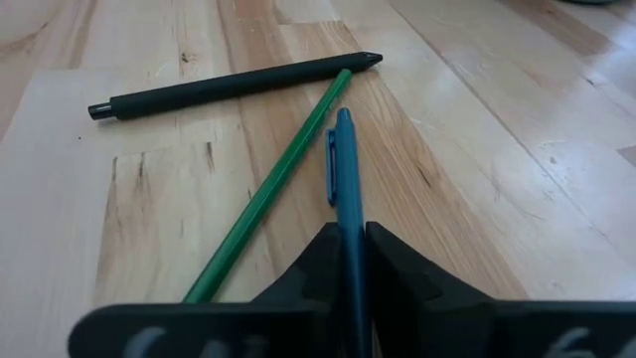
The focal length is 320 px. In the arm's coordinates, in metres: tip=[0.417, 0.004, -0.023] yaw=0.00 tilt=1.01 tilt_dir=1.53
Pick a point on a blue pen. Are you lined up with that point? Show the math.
Blue pen: pixel (343, 189)
Where the gripper would land if lowered vertically: (351, 238)
Gap right in the image ≈ -0.003 m
Gap up in the image ≈ 0.012 m
Image right, in the arm's axes = (cos(yaw), sin(yaw)) = (cos(0.00), sin(0.00)) = (1.000, 0.000)
Image up, in the arm's axes = (-sin(yaw), cos(yaw)) = (0.000, 1.000)
Move = gap right × image right + gap up × image up = -0.003 × (1.000, 0.000) + 0.012 × (0.000, 1.000) = (-0.003, 0.012) m
Target = tip + move = (0.417, 0.004) + (-0.003, 0.012) = (0.414, 0.016) m
Length of the move = √((-0.003)² + 0.012²) = 0.012 m
Lined up (within 0.02 m)? 0.012 < 0.02, so yes
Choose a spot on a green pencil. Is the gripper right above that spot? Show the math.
Green pencil: pixel (266, 194)
Where the gripper would land if lowered vertically: (351, 238)
Gap right in the image ≈ -0.029 m
Gap up in the image ≈ 0.011 m
Image right, in the arm's axes = (cos(yaw), sin(yaw)) = (cos(0.00), sin(0.00)) = (1.000, 0.000)
Image up, in the arm's axes = (-sin(yaw), cos(yaw)) = (0.000, 1.000)
Move = gap right × image right + gap up × image up = -0.029 × (1.000, 0.000) + 0.011 × (0.000, 1.000) = (-0.029, 0.011) m
Target = tip + move = (0.417, 0.004) + (-0.029, 0.011) = (0.388, 0.015) m
Length of the move = √((-0.029)² + 0.011²) = 0.031 m
Lined up (within 0.02 m)? 0.031 ≥ 0.02, so no
